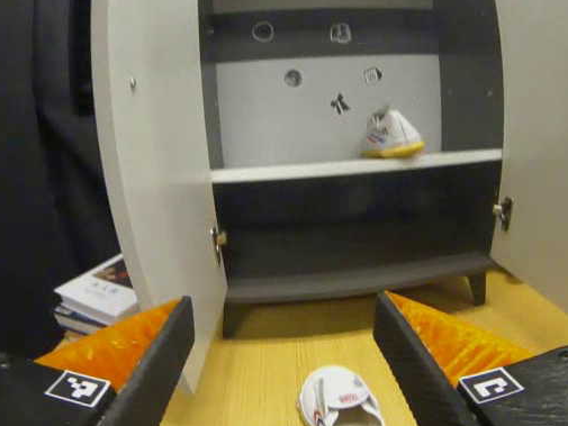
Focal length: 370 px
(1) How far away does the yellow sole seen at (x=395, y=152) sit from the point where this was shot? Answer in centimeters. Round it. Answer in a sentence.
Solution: The estimated depth of the yellow sole seen at (x=395, y=152) from the camera is 48 cm.
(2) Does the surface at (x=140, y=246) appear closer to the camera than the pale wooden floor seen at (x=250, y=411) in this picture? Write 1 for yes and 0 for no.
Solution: 1
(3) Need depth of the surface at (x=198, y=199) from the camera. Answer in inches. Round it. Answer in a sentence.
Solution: Relative to the camera, the surface at (x=198, y=199) sits at a depth of 17 in.
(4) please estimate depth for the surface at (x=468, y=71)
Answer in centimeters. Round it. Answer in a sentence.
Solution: The surface at (x=468, y=71) is at a depth of 55 cm.
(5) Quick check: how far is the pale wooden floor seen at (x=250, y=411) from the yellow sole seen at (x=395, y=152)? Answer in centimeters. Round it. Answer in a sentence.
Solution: The estimated distance from the yellow sole seen at (x=395, y=152) to the pale wooden floor seen at (x=250, y=411) is 45 cm.
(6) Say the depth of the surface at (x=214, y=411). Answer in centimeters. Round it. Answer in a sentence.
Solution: From the lens, the surface at (x=214, y=411) is about 41 cm away.
